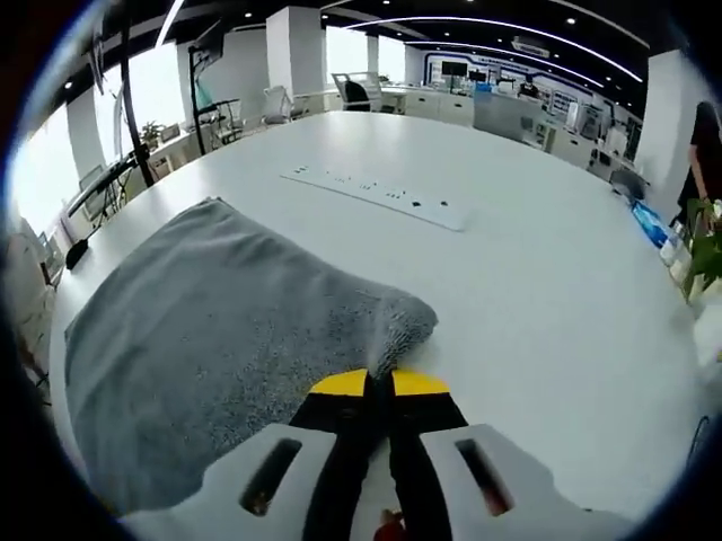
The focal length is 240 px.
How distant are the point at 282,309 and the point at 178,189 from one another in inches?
17.49

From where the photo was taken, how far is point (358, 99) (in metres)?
1.983

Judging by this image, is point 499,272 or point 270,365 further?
point 499,272

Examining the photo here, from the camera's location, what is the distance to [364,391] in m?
0.090

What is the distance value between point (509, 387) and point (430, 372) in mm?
53

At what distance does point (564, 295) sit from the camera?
164 millimetres

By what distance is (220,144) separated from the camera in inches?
69.29

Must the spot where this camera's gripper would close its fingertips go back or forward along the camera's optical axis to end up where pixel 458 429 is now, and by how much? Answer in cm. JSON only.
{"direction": "back", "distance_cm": 6.9}

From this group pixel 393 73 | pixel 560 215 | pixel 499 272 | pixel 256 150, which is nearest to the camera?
pixel 499 272

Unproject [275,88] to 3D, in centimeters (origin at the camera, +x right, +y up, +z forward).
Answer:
(-131.6, 237.8, 240.2)

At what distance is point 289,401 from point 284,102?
3.340 metres

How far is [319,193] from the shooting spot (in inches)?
11.33

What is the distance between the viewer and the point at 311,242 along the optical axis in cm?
21.5

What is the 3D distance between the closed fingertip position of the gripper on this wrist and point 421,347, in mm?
23

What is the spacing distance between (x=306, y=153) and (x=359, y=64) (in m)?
5.960

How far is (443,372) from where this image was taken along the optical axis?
0.128 m

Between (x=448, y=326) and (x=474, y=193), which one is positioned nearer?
(x=448, y=326)

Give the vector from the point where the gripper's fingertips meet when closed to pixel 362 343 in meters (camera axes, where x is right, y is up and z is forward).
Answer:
(-0.017, 0.010, 0.002)

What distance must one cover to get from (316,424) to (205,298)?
141 mm

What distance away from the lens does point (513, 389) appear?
0.115 m

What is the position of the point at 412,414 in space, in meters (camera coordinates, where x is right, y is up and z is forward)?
(0.014, -0.053, 0.071)

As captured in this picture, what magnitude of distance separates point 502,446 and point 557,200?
15.82 inches

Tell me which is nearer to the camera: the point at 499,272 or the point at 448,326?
the point at 448,326

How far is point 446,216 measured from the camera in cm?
24.6

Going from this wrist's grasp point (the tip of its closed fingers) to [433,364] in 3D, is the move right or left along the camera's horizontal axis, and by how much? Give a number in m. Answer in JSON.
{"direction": "right", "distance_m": 0.025}

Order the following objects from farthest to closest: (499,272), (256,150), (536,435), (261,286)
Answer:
(256,150)
(499,272)
(261,286)
(536,435)

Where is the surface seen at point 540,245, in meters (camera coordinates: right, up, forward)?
(0.183, 0.020, 0.214)
